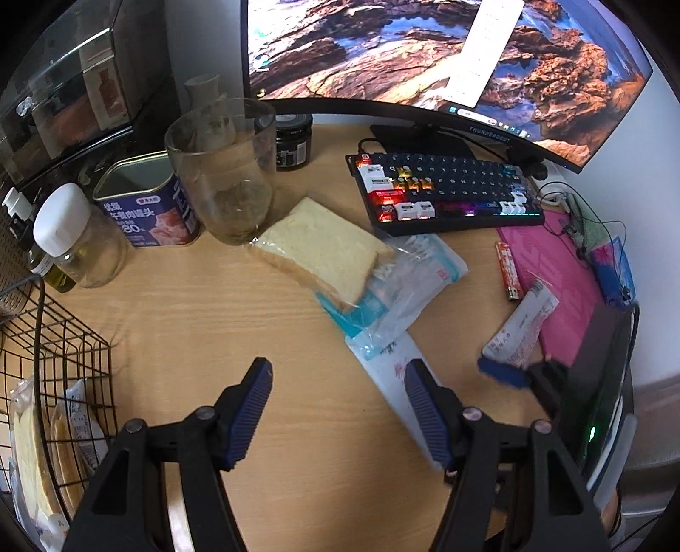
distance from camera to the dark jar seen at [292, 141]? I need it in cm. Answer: 24.4 cm
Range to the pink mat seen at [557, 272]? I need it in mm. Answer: 279 mm
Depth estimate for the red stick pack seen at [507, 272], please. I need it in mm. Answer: 261 mm
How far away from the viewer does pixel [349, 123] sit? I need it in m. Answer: 0.350 m
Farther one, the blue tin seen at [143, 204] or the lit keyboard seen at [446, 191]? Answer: the lit keyboard
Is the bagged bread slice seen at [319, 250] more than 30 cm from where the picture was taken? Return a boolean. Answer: false
